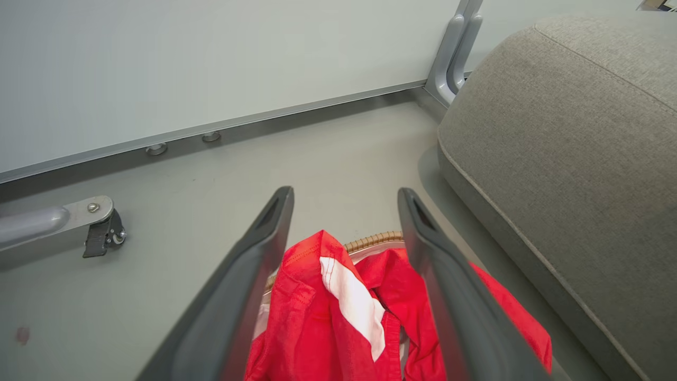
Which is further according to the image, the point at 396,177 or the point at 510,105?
the point at 396,177

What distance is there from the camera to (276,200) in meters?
0.094

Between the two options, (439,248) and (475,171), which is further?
(475,171)

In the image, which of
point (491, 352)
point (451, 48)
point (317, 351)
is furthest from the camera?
point (451, 48)

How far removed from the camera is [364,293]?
249 millimetres

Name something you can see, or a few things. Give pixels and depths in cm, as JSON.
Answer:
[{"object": "red clothing", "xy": [328, 312], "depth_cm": 26.4}, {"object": "basket", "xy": [373, 243], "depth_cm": 29.4}, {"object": "grey seat", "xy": [572, 158], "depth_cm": 28.6}]

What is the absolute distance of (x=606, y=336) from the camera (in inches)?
11.86

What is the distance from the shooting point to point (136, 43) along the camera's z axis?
0.333 m

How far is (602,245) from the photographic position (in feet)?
0.914

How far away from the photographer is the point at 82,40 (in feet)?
0.991

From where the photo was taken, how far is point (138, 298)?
356mm

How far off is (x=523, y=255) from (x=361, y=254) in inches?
10.60

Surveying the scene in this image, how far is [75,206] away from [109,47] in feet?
0.743

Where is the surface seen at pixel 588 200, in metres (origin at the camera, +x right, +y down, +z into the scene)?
(0.278, 0.023, 0.281)

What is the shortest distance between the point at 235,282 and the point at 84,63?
439 mm

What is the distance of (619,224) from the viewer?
0.260 metres

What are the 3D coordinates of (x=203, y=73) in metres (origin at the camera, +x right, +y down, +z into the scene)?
(-0.219, -0.171, 0.407)

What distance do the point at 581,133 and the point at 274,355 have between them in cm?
39.5
